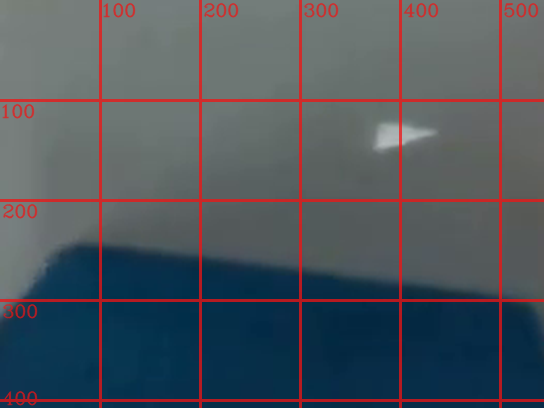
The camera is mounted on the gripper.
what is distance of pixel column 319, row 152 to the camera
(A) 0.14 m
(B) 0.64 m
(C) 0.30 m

(A)

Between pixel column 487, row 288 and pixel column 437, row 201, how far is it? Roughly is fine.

0.01 m.

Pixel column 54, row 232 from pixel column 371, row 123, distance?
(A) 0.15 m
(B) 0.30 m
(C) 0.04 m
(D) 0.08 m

(C)

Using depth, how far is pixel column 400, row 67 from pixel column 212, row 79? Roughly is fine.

0.02 m.

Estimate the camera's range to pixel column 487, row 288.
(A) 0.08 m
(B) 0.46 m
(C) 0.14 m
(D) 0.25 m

(C)

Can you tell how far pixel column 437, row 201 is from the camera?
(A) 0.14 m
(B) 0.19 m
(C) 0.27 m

(A)

